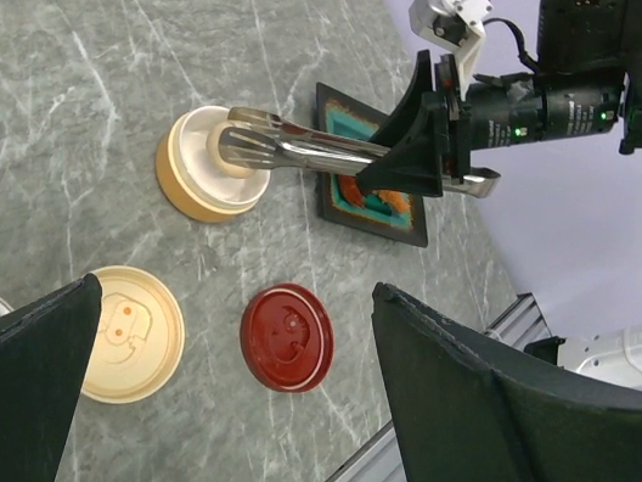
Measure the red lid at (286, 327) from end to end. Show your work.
True span ≈ 11.5 cm
Endpoints: (286, 284), (286, 391)
Span in pixels = 391 − 284 = 107 px
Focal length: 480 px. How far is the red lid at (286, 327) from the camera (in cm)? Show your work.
Depth = focal length × true span ÷ span in pixels = 480 × 11.5 ÷ 107 = 51.6 cm
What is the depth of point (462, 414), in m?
0.084
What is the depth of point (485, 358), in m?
0.086
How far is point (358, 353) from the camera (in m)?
0.588
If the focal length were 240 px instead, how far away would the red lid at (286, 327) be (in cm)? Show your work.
Depth = focal length × true span ÷ span in pixels = 240 × 11.5 ÷ 107 = 25.8 cm
